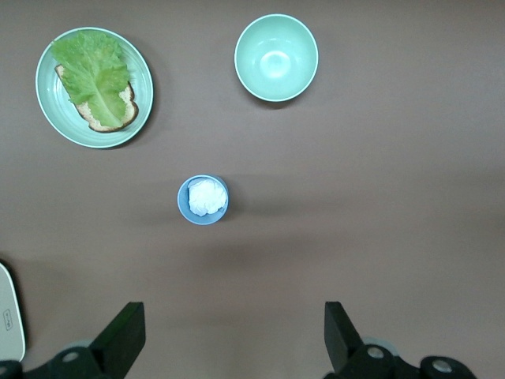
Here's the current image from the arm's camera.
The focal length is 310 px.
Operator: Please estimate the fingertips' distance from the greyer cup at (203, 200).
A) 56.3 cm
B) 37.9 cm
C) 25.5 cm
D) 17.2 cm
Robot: B)
